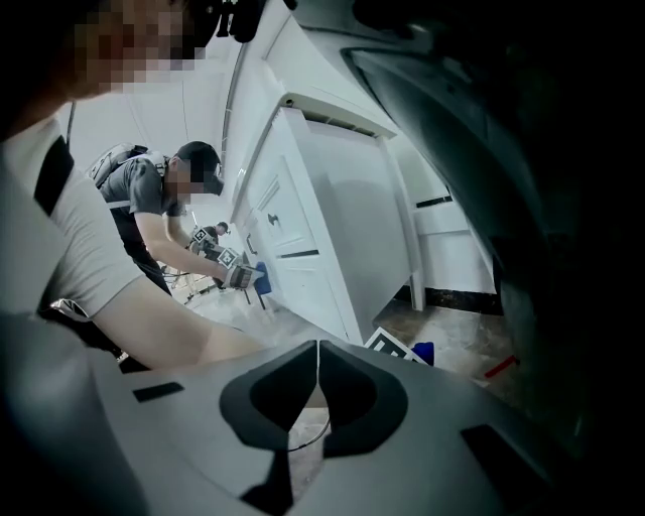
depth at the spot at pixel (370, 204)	40 cm.
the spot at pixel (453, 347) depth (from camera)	36 cm.
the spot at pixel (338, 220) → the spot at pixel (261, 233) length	41 cm.
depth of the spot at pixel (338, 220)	30 cm.
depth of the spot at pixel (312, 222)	30 cm.
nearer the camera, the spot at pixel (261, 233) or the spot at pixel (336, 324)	The spot at pixel (336, 324).
